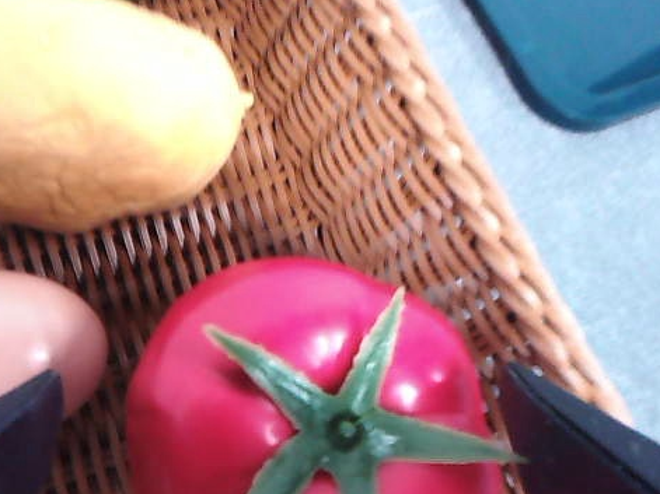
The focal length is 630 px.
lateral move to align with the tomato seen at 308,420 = right: 4 mm
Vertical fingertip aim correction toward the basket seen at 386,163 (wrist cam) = up
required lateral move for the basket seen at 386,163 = right
